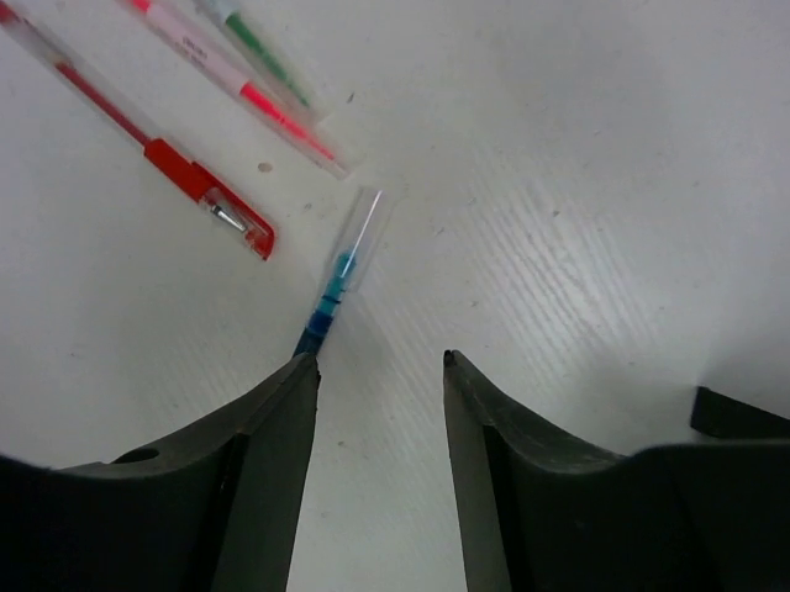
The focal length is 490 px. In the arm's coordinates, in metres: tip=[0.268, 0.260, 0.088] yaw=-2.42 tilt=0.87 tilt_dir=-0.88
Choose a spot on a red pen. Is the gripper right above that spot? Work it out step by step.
Red pen: at (193, 179)
Where the gripper would land: (380, 343)
Offset right in the picture ≈ -0.077 m
Offset up in the picture ≈ 0.069 m
Picture right, in the arm's axes = (cos(yaw), sin(yaw)) = (cos(-2.42), sin(-2.42)) = (-0.751, -0.661)
Picture up, in the arm's axes = (-sin(yaw), cos(yaw)) = (0.661, -0.751)
Move = offset right * picture right + offset up * picture up = -0.077 * (-0.751, -0.661) + 0.069 * (0.661, -0.751) = (0.103, -0.001) m
New position = tip + move = (0.268, 0.260) + (0.103, -0.001) = (0.371, 0.259) m
Distance to move = sqrt(0.103^2 + (-0.001)^2) = 0.103 m
Lined up (within 0.02 m)? 0.103 >= 0.02, so no
